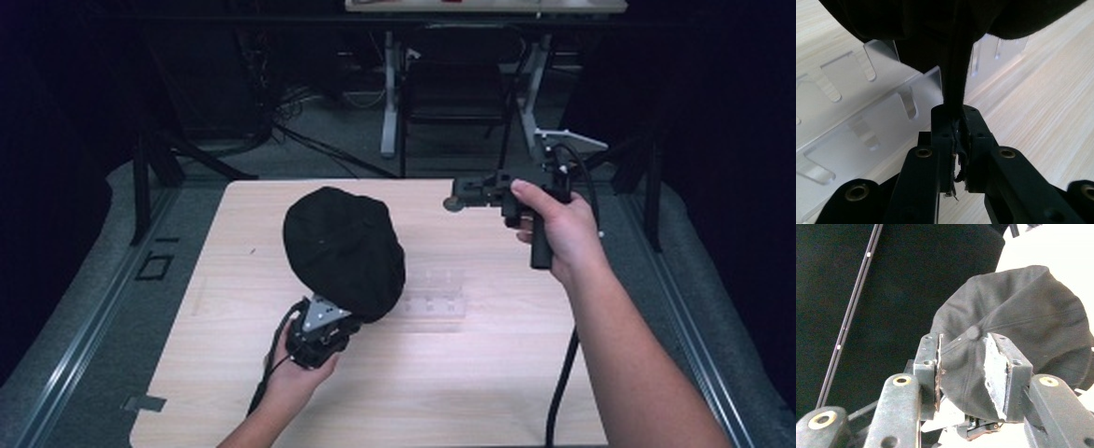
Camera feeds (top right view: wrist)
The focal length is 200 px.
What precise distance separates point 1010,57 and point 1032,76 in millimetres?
37

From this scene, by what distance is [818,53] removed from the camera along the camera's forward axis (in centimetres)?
27.8

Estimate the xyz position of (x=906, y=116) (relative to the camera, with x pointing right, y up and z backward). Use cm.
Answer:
(-3.2, -0.3, -16.4)

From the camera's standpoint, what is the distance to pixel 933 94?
0.563 ft

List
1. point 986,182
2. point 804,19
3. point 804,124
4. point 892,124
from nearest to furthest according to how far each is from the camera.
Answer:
point 986,182 → point 892,124 → point 804,124 → point 804,19

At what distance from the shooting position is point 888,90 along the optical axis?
229mm

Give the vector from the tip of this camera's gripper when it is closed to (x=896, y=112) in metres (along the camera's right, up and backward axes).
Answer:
(-0.041, 0.007, -0.032)

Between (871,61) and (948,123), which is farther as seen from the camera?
(871,61)

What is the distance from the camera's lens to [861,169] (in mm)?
163

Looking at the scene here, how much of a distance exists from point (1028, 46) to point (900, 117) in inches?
8.70

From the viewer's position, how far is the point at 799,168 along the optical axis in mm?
91

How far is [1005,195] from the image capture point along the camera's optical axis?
0.06m

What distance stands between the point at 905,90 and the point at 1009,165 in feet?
0.29

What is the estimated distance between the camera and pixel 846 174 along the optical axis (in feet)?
0.48

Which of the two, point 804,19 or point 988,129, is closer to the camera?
point 988,129

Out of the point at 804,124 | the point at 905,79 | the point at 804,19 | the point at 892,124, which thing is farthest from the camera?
the point at 804,19

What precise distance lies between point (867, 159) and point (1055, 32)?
31.4 cm

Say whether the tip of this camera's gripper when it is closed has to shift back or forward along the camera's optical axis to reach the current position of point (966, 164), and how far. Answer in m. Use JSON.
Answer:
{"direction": "back", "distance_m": 0.030}

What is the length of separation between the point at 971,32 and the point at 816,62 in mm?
269

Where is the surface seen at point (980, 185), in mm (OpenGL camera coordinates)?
(14, -30, -83)

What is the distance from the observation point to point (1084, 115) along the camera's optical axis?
8.64 inches

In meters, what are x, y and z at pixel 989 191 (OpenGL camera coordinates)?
(0.017, -0.031, -0.080)

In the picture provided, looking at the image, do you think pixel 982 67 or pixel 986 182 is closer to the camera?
pixel 986 182

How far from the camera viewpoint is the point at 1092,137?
204mm

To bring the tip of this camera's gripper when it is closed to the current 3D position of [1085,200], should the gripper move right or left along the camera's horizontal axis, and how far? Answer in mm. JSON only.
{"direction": "right", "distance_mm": 34}

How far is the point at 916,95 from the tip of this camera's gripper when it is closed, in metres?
0.05

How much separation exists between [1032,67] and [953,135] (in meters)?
0.21
